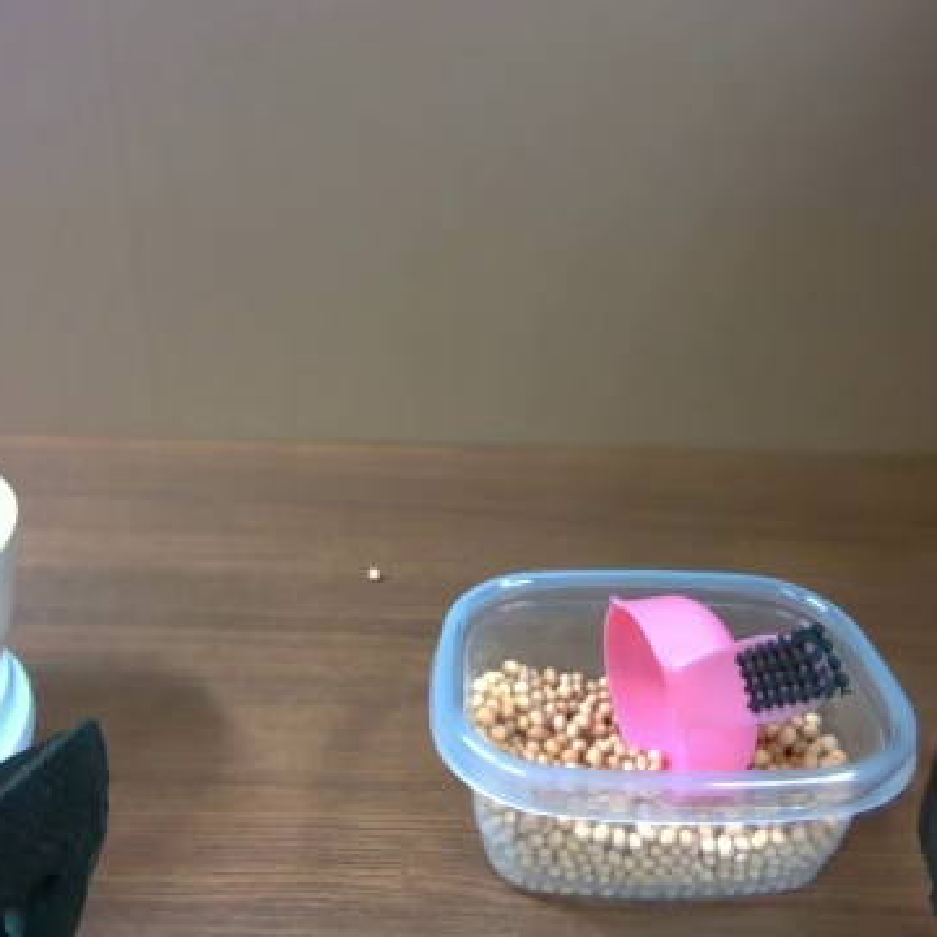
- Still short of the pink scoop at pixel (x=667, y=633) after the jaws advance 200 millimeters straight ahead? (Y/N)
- N
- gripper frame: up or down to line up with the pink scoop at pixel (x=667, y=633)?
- down
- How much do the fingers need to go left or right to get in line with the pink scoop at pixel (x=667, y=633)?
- 49 millimeters right
